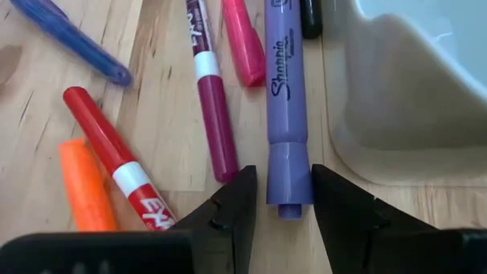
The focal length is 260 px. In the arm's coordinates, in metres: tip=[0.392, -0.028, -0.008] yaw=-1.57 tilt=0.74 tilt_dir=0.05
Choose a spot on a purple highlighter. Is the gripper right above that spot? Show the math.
Purple highlighter: pixel (287, 106)
Spot straight below the gripper: (288, 175)
Gap right in the image ≈ 0.000 m
Gap up in the image ≈ 0.024 m
Image right, in the arm's axes = (cos(yaw), sin(yaw)) = (cos(-1.57), sin(-1.57)) = (0.001, -1.000)
Image up, in the arm's axes = (-sin(yaw), cos(yaw)) = (1.000, 0.001)
Move = gap right × image right + gap up × image up = 0.000 × (0.001, -1.000) + 0.024 × (1.000, 0.001) = (0.024, 0.000) m
New position = tip + move = (0.392, -0.028) + (0.024, 0.000) = (0.416, -0.028) m
Distance to move = √(0.024² + 0.000²) = 0.024 m
Lined up (within 0.02 m)? 0.024 ≥ 0.02, so no
